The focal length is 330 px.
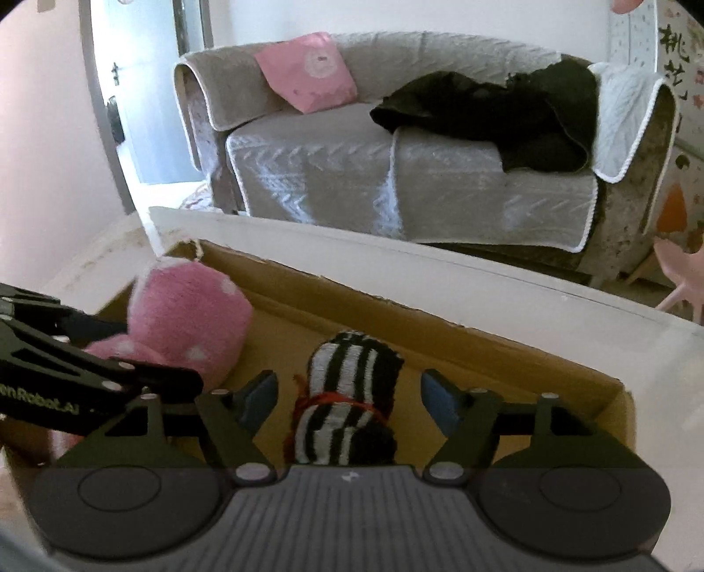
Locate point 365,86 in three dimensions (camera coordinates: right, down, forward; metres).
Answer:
(0.064, -0.898, 1.167)

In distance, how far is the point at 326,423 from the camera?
0.115 m

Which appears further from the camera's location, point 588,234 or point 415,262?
point 588,234

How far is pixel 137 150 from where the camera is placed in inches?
69.42

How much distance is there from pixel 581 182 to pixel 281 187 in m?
0.887

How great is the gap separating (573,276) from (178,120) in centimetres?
212.5

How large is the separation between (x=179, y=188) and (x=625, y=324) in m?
2.197

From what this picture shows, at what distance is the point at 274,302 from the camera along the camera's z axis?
23.2cm

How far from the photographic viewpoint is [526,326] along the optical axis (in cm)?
21.5

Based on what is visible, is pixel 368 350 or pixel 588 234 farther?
pixel 588 234

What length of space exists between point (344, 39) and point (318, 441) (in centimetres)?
151.5

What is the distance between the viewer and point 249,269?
225mm

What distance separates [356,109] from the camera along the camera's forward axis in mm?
1054

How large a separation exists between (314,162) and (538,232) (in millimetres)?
664

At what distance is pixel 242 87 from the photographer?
38.04 inches

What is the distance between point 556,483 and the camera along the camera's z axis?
0.045 metres

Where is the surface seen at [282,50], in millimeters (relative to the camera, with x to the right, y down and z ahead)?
(-267, -977, 990)

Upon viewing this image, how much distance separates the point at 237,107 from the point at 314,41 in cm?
44.1

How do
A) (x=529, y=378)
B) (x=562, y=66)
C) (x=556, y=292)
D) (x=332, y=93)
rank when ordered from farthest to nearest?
(x=332, y=93)
(x=562, y=66)
(x=556, y=292)
(x=529, y=378)

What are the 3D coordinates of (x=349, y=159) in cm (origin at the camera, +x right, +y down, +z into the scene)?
(-0.2, -39.0, 85.4)

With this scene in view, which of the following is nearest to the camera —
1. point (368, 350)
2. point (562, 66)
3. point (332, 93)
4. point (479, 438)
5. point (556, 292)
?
point (479, 438)

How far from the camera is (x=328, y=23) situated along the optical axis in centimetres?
111.2

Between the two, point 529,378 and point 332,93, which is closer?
point 529,378
